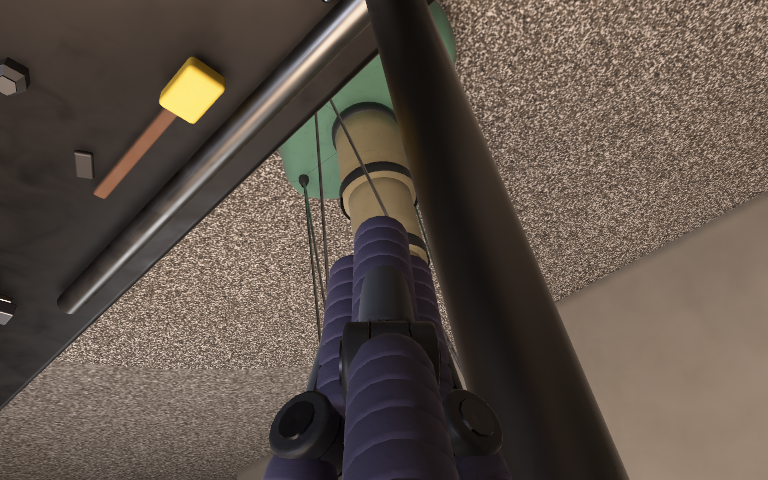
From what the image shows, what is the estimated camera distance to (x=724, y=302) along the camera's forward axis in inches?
78.07

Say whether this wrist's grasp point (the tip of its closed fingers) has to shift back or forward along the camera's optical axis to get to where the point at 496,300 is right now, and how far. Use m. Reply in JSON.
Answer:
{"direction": "forward", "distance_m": 0.048}

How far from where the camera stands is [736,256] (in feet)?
6.62

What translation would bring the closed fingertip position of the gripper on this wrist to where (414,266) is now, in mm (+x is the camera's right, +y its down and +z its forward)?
(9, -4, 3)

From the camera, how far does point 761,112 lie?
1.71m

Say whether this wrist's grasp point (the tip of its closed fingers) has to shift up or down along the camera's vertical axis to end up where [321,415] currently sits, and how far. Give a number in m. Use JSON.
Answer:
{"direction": "down", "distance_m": 0.021}

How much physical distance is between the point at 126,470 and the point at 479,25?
134.84 inches

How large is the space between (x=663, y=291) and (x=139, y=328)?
2.19m

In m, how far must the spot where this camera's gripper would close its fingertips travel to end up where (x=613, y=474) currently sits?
0.09

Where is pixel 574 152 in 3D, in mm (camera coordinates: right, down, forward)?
(639, -293, 1726)

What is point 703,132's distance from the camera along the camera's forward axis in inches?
68.56

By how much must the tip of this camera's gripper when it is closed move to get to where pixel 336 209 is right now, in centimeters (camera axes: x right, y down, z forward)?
(-16.3, -11.6, 163.9)

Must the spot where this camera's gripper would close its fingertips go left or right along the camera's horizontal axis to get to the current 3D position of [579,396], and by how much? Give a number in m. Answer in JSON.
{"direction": "right", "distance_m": 0.060}

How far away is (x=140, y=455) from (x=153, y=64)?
333.0 cm

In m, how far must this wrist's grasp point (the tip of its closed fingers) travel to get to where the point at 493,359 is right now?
0.06

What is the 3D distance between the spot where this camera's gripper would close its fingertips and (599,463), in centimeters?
8.1

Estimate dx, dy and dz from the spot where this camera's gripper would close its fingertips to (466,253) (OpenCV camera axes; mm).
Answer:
(32, -6, 64)

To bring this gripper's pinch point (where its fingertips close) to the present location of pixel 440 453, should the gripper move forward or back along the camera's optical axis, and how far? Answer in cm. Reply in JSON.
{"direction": "back", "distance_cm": 7.2}

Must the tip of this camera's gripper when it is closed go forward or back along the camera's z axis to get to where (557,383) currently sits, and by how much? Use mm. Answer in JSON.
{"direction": "forward", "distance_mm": 27}

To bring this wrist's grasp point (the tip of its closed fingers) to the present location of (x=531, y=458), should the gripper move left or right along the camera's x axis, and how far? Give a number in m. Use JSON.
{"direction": "right", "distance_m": 0.043}
